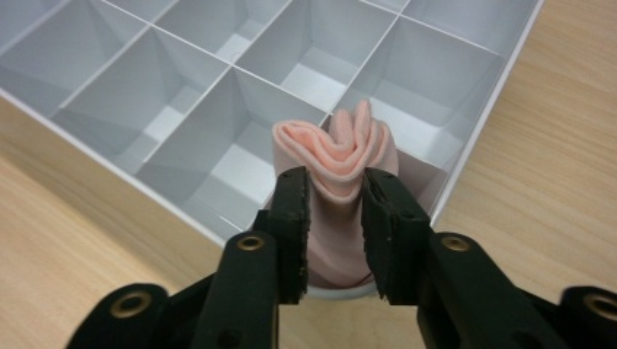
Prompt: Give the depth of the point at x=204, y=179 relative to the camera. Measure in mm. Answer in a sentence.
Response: It's 205 millimeters away.

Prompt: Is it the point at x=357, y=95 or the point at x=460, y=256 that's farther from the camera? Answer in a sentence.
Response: The farther one is the point at x=357, y=95.

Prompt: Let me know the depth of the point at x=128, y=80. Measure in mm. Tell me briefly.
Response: 196 millimeters or so.

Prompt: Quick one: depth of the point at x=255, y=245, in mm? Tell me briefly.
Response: Depth: 69 millimeters.

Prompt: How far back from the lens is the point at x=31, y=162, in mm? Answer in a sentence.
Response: I'd say 215 millimeters.

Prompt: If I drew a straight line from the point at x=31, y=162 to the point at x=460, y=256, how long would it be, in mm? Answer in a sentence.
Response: I'd say 268 millimeters.

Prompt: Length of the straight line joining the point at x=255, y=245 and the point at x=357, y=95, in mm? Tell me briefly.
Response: approx 144 millimeters

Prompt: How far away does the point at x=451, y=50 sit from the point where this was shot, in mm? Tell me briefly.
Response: Roughly 179 millimeters from the viewpoint.

